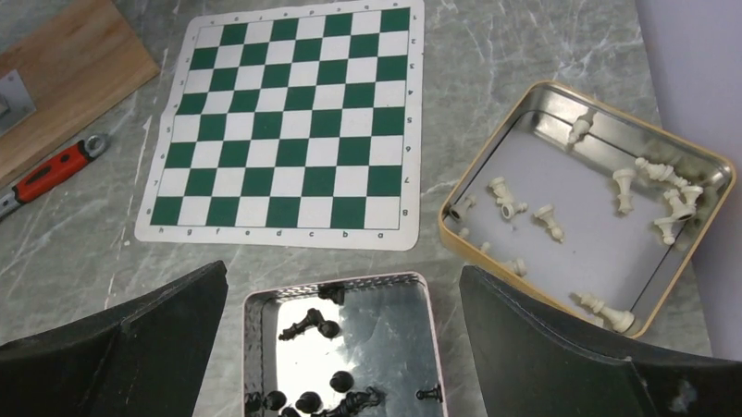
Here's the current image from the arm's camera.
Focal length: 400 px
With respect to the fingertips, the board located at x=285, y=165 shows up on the left side of the frame.
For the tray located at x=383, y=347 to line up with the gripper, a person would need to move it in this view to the left.
